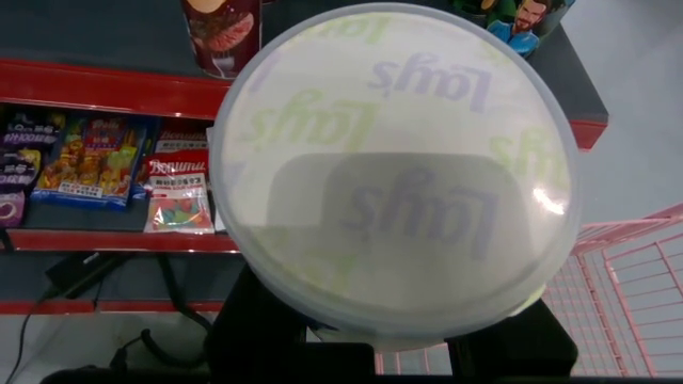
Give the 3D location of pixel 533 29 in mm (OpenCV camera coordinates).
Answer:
(185, -163, 331)

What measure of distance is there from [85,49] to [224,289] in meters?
0.829

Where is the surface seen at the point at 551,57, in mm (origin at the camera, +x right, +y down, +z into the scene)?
(277, -186, 452)

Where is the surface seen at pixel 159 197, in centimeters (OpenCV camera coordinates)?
(-35.3, -0.2, 68.3)

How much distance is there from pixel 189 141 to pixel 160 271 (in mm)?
477

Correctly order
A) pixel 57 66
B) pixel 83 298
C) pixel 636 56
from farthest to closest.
1. pixel 636 56
2. pixel 83 298
3. pixel 57 66

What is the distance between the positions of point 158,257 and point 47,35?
0.828 m

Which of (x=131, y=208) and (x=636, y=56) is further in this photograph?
(x=636, y=56)

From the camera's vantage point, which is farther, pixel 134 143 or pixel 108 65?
pixel 134 143

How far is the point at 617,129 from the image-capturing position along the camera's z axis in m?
1.854

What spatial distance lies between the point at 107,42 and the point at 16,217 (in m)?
0.509

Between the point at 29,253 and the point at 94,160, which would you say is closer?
the point at 94,160

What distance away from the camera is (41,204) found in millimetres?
657

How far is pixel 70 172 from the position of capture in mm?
665

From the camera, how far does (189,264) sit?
1.047 m

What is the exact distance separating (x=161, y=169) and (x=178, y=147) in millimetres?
65

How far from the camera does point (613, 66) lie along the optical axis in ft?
6.830

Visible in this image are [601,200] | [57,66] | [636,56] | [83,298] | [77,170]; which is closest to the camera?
[57,66]

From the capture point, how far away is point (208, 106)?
34.0cm

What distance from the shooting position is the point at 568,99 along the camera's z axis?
41.7 cm

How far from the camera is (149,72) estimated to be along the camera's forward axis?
322 millimetres

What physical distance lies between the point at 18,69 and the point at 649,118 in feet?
8.575

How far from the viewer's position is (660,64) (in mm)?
2155
